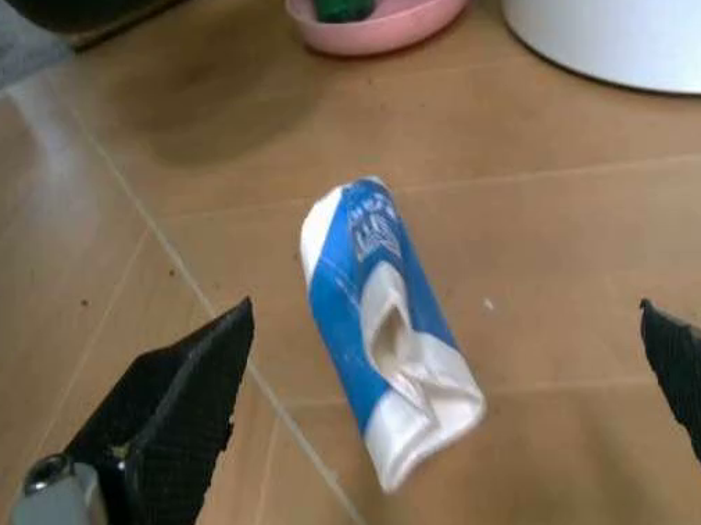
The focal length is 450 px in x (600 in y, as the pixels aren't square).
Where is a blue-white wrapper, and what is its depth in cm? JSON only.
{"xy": [417, 397], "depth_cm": 21.1}
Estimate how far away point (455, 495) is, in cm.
21.6
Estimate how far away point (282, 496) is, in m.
0.230
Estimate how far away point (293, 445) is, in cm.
24.5
